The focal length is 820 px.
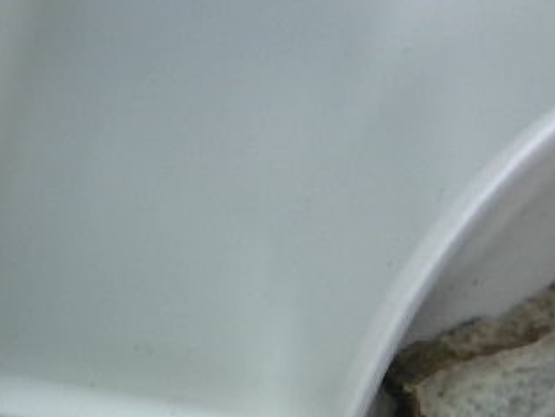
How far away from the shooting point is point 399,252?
27.3 cm

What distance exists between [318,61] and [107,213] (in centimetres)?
7.9

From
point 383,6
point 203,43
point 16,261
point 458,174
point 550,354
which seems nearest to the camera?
point 550,354

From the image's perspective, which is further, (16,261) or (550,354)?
(16,261)

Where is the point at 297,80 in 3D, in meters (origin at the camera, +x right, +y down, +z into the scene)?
(0.006, -0.038, 0.249)

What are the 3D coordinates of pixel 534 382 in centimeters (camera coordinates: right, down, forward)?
(5.9, 4.0, 18.8)

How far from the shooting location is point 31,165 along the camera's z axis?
0.695ft

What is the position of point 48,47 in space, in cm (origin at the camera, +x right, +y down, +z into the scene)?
(-5.8, -4.1, 21.2)

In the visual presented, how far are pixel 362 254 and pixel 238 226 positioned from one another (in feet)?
0.152

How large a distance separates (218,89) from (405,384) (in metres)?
0.103

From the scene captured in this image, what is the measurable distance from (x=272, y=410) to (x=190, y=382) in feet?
0.100

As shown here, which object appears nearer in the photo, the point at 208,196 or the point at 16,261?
the point at 16,261

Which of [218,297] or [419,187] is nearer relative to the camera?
[218,297]

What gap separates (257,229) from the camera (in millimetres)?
246

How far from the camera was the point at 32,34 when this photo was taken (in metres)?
0.210

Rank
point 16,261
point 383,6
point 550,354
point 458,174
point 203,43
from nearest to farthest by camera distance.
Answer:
point 550,354, point 16,261, point 203,43, point 383,6, point 458,174

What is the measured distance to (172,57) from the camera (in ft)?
0.752

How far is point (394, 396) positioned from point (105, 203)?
9.4 centimetres

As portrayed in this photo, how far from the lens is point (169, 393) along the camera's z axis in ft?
0.771

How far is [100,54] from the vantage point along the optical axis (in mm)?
219

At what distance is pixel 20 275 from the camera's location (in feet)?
0.696

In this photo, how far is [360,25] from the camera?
0.848ft

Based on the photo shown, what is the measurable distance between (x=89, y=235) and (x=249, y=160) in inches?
2.06
